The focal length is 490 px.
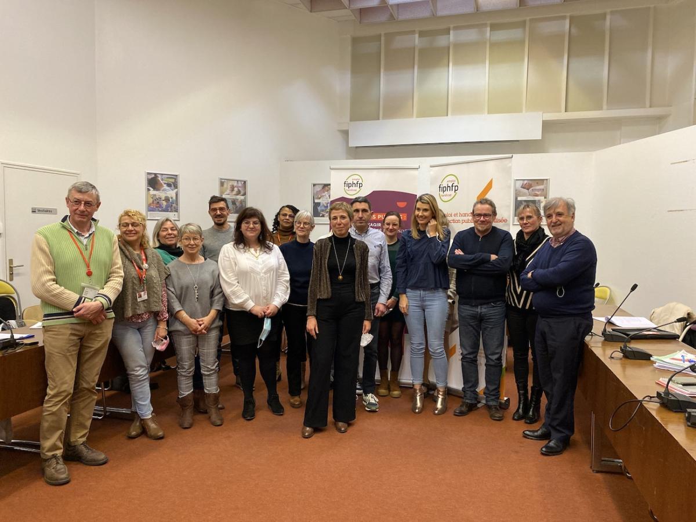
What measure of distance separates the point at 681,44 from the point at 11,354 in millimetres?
9340

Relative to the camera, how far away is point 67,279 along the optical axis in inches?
108

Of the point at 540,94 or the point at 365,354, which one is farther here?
the point at 540,94

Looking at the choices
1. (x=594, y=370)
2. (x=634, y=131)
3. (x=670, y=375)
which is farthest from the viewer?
(x=634, y=131)

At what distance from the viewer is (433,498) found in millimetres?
2611

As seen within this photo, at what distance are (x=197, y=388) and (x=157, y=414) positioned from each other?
35cm

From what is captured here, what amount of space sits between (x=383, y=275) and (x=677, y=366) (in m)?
2.09

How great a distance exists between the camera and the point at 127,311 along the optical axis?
316 cm

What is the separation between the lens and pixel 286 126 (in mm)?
8016

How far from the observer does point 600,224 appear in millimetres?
6805

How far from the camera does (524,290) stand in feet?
11.6

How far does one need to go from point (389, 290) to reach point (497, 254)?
890 millimetres

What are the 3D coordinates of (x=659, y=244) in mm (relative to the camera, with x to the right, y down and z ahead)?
(3484, -185, 5453)

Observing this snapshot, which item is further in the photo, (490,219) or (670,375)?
(490,219)

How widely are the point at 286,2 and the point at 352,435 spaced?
695cm

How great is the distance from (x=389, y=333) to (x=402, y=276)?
585 millimetres

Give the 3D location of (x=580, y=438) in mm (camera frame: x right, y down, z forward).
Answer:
(1621, 1238, 3391)

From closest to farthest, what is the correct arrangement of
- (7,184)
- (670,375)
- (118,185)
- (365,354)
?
(670,375), (365,354), (7,184), (118,185)

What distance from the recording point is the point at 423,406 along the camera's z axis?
400 cm

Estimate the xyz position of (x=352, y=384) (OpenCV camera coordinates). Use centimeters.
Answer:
(3, 89, 352)

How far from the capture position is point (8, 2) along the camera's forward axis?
4676mm

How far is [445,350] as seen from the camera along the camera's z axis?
4.07 m

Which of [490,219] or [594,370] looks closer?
[594,370]
